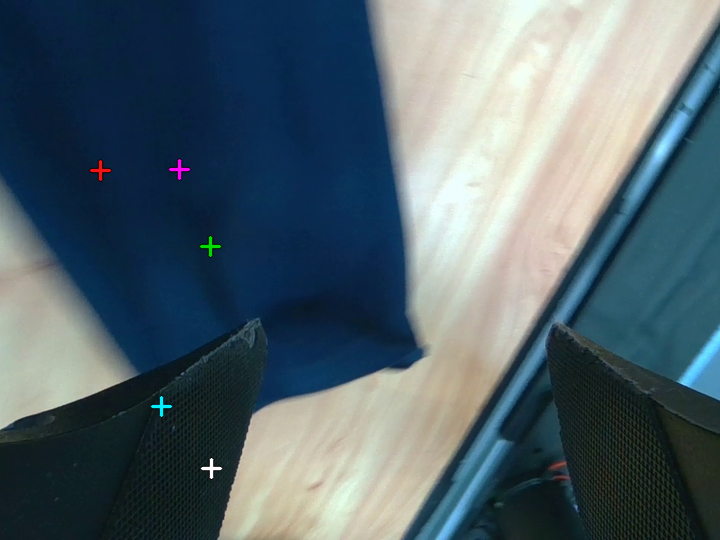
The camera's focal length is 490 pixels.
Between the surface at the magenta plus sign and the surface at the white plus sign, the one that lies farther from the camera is the surface at the magenta plus sign.
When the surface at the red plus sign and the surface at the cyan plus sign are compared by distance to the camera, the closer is the surface at the cyan plus sign.
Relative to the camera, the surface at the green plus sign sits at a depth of 9.2 inches.
